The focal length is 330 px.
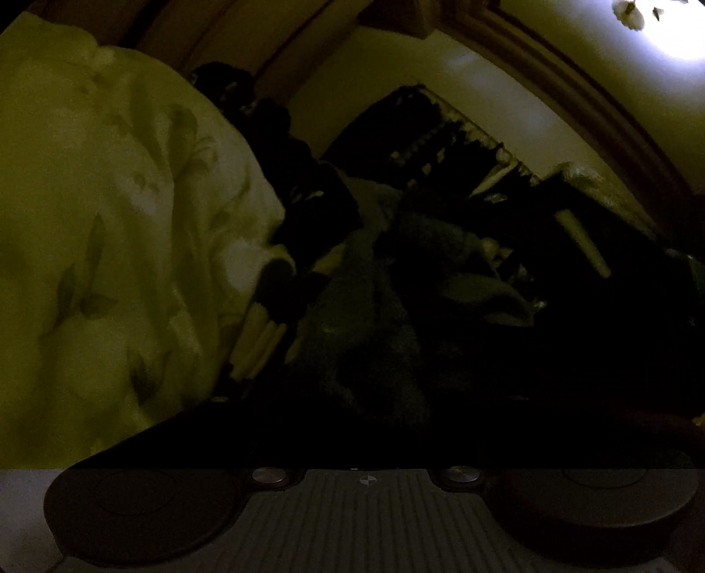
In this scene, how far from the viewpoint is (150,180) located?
147 millimetres

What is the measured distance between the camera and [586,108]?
68.91 inches

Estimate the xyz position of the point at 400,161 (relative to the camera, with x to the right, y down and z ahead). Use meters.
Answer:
(0.234, -0.863, 1.949)

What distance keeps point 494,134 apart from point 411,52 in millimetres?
1008

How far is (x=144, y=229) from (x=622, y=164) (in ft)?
9.55

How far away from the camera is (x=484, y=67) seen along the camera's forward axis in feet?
6.75

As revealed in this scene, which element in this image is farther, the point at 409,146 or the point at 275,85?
the point at 409,146

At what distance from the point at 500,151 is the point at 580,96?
0.91 metres

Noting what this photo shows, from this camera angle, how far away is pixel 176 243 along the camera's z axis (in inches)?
6.73

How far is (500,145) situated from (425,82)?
827mm

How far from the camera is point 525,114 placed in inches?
79.83

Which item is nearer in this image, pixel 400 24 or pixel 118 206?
pixel 118 206

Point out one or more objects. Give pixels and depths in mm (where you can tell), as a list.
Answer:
- ceiling lamp [674,35]
- rail [474,125]: 2010 mm
- pale floral quilt [110,229]: 112 mm
- dark garment [396,344]

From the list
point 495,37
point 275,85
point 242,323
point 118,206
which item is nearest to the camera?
point 118,206

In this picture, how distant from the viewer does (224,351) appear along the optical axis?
19.8cm

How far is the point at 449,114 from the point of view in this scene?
202.1cm

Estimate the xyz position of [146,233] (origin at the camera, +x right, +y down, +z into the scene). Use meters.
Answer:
(-0.110, -0.033, 0.138)

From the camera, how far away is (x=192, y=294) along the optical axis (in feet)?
0.58
